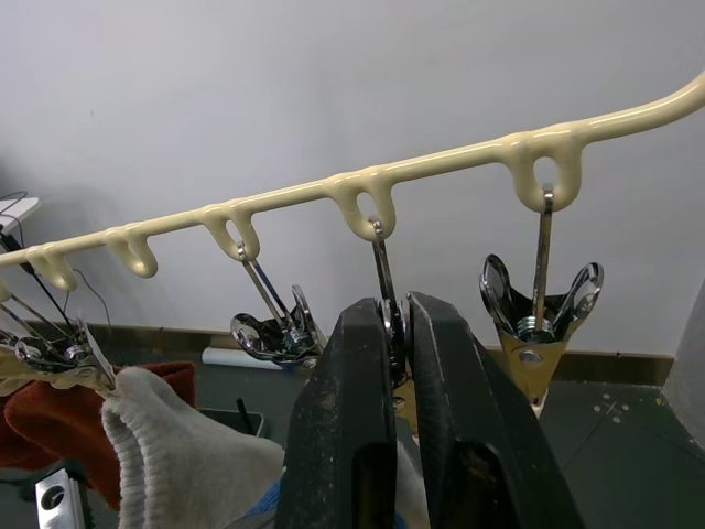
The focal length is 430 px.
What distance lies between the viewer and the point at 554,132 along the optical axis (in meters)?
0.105

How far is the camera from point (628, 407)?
3.273 ft

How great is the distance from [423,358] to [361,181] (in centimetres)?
5.9

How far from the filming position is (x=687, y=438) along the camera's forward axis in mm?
925

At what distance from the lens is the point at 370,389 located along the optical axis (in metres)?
0.067

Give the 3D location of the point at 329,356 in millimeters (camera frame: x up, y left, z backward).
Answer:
(-17, 4, -75)

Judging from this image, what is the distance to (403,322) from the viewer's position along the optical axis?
0.098 m

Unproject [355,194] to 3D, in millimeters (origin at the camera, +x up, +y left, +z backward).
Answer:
(19, -1, -124)

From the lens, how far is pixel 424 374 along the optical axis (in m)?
0.078

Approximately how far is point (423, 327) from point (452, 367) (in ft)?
0.049

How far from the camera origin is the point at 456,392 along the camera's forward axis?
0.217 feet

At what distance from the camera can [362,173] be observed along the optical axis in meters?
0.122

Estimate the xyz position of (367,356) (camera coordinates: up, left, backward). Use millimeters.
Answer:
(-16, -2, -74)

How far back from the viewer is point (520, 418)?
64mm
